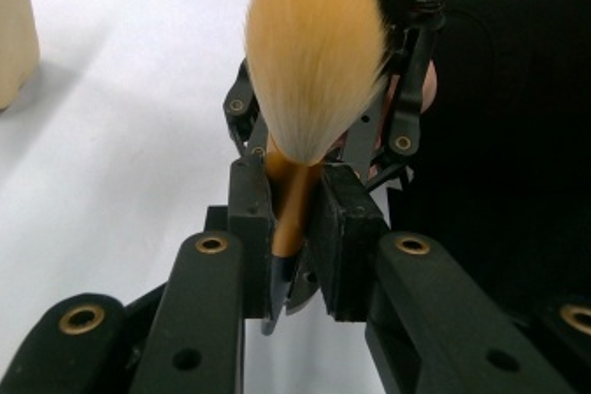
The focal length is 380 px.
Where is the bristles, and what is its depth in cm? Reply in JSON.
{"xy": [313, 60], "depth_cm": 7.4}
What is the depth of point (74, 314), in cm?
6.0
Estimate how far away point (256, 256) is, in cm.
8.2
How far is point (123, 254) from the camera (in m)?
0.23
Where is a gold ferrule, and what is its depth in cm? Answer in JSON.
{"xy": [290, 211], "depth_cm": 10.3}
